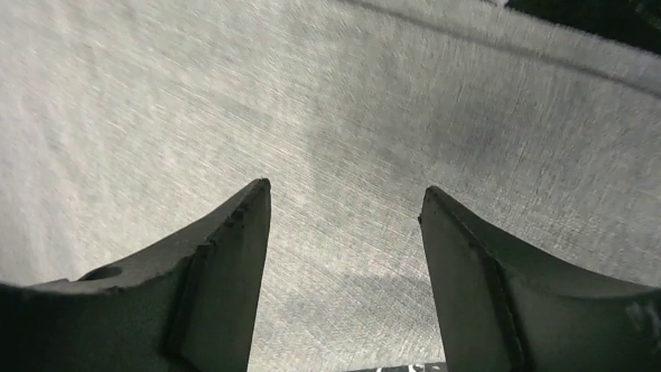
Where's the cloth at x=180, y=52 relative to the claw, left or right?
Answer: Left.
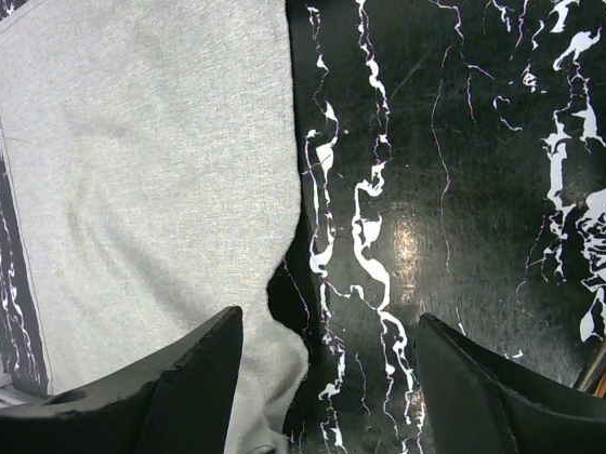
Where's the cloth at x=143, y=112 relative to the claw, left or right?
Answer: Left.
